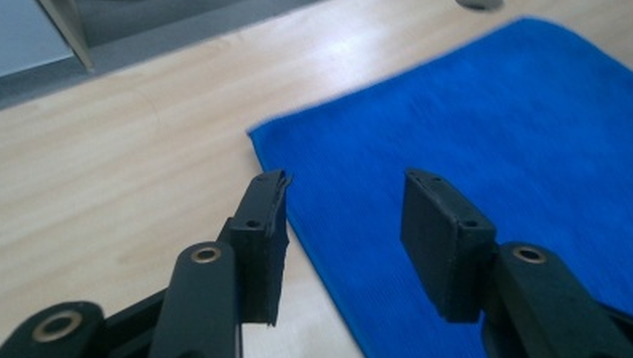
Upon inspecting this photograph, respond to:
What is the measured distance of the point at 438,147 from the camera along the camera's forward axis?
0.801 feet

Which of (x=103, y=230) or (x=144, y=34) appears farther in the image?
(x=144, y=34)

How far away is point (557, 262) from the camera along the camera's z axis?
67 mm

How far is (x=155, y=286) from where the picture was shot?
191 millimetres

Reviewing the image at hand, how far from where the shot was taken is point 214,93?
283 mm

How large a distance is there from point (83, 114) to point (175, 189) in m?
0.117

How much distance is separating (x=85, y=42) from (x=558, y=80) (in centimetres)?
157.4

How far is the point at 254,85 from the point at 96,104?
130 mm

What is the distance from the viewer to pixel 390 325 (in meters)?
0.178

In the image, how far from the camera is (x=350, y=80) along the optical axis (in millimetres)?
289

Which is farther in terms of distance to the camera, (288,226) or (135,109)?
(135,109)

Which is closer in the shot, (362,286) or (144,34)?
(362,286)

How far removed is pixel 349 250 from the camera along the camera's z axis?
0.202m

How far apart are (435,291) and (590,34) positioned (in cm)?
36.4

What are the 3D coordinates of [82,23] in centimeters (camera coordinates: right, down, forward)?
(-97.4, -64.8, 140.6)

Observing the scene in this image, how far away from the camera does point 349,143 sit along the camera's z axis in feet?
0.811

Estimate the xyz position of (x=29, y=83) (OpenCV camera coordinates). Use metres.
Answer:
(-0.987, -0.327, 1.161)

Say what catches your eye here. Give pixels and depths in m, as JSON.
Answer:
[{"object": "cloth", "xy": [481, 136], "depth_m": 0.249}]
